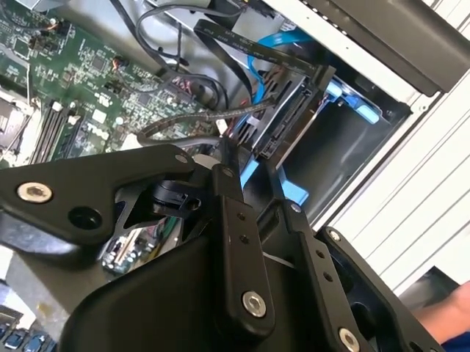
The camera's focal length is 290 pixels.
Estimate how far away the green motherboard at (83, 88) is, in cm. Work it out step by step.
True size ≈ 13.3 cm
Edge pixels: (49, 148), (109, 46)
Size in pixels = √((109 - 49)² + (148 - 46)²) = 118 px
Depth = focal length × true size / size in pixels = 290 × 13.3 / 118 = 32.7 cm
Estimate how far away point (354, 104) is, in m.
0.207
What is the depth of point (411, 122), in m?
0.180
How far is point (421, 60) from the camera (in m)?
0.166
